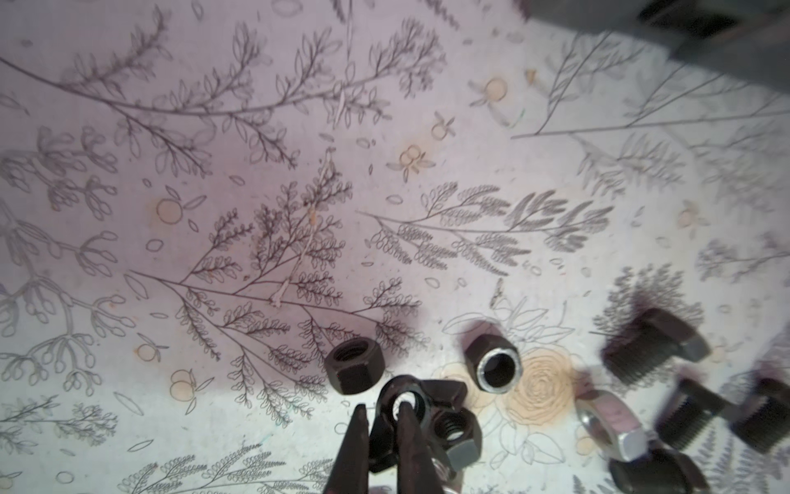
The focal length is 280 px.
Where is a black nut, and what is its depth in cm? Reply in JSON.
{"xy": [355, 361], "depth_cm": 10.2}
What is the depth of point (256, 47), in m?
0.10
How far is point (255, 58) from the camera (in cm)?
10.1
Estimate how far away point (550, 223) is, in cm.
12.3
